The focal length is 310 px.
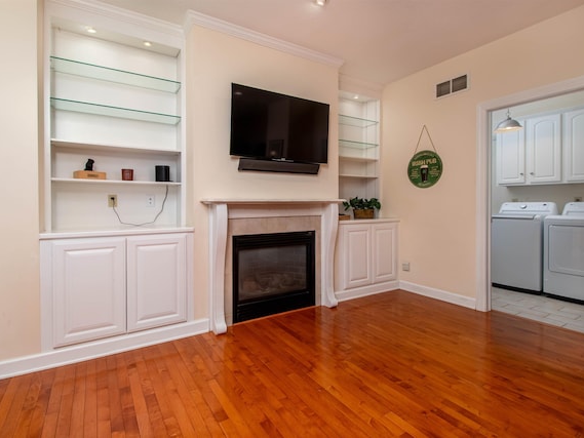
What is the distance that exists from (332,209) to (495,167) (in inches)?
123

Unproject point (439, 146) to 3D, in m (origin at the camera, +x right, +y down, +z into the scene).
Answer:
(1.75, -0.86, 3.70)

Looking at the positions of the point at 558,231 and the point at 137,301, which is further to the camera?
the point at 558,231

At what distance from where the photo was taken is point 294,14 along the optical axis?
2.70 m

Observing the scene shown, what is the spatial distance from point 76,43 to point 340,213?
3240 millimetres

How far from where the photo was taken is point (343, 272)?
12.1 feet

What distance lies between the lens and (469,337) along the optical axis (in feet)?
8.70

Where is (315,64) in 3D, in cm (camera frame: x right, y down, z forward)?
(26, -170, 343)

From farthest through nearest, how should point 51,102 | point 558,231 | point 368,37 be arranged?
point 558,231 → point 368,37 → point 51,102

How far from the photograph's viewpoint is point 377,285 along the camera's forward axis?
3988 millimetres

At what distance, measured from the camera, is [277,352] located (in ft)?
7.89

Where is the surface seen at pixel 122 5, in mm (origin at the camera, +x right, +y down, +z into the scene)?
(-1374, -1732, 2543)

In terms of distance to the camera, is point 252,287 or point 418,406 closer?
point 418,406

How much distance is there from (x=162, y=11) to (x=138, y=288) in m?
2.31

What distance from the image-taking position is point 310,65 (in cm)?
340

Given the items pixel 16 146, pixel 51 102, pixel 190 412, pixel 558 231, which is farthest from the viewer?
pixel 558 231

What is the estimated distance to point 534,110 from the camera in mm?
4494

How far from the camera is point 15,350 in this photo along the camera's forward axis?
2136 mm

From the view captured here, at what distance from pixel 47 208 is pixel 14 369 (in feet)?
3.77

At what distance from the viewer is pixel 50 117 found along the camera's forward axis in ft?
8.24

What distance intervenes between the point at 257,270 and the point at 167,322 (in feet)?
3.07

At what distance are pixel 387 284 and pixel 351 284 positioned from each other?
64cm

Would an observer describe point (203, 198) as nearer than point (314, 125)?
Yes
